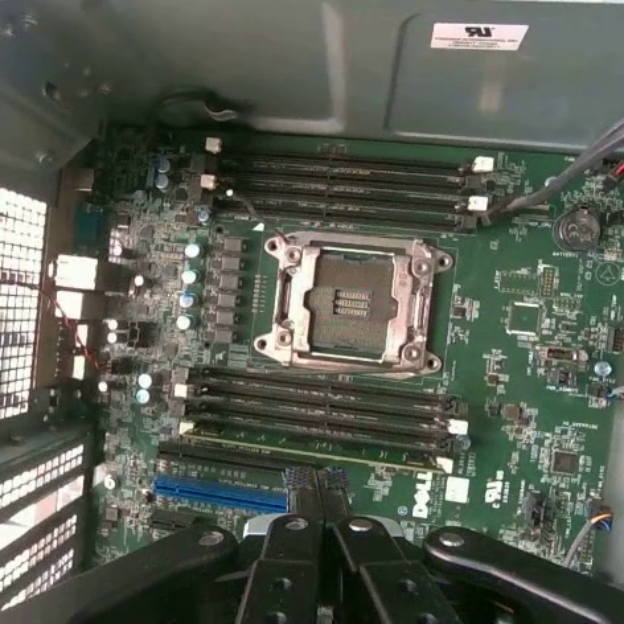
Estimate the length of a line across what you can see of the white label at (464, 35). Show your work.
Real size ≈ 3.0 cm
Edges: (433, 35), (522, 37)
Size in the image = √((522 - 433)² + (37 - 35)²) = 89 px
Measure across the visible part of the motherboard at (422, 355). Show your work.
Real size ≈ 29.0 cm
Edges: (95, 344), (618, 362)
Size in the image = √((618 - 95)² + (362 - 344)²) = 523 px
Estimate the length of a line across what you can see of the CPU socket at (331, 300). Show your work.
Real size ≈ 8.3 cm
Edges: (276, 294), (429, 311)
Size in the image = √((429 - 276)² + (311 - 294)²) = 154 px
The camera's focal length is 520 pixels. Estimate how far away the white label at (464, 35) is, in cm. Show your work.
Depth = focal length · real size / size in the image = 520 · 3.0 / 89 = 17.5 cm
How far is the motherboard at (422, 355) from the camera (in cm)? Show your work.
Depth = focal length · real size / size in the image = 520 · 29.0 / 523 = 28.8 cm
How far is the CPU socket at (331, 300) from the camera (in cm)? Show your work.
Depth = focal length · real size / size in the image = 520 · 8.3 / 154 = 28.0 cm
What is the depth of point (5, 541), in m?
0.237
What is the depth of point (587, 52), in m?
0.179
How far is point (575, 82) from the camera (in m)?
0.202
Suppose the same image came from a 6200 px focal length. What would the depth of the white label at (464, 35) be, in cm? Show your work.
Depth = focal length · real size / size in the image = 6200 · 3.0 / 89 = 209.0 cm
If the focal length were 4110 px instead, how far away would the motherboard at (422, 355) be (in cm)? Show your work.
Depth = focal length · real size / size in the image = 4110 · 29.0 / 523 = 227.9 cm
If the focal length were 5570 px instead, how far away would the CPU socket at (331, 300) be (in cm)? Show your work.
Depth = focal length · real size / size in the image = 5570 · 8.3 / 154 = 300.2 cm
